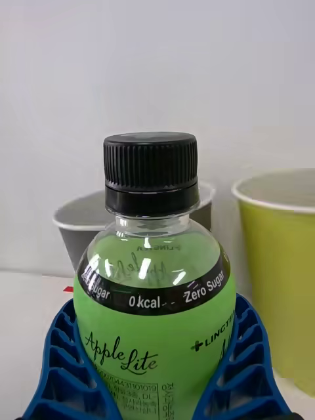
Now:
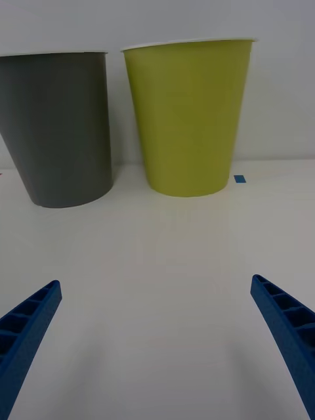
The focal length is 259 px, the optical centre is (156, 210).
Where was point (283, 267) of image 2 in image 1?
out of view
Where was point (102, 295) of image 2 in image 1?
out of view
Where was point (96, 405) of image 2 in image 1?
out of view
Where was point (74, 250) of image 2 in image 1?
out of view
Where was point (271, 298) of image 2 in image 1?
on the gripper
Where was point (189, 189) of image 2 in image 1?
out of view
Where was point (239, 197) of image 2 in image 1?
out of view
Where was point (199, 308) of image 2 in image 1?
out of view
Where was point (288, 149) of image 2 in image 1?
out of view
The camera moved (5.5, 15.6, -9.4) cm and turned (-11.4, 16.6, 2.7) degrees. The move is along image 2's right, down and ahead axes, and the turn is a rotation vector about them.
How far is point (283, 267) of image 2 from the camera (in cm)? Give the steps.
Same point in image 1: out of view, so can't triangulate
Estimated depth ≈ 28.6 cm
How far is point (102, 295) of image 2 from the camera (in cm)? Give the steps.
Same point in image 1: out of view, so can't triangulate
Estimated depth ≈ 26.7 cm
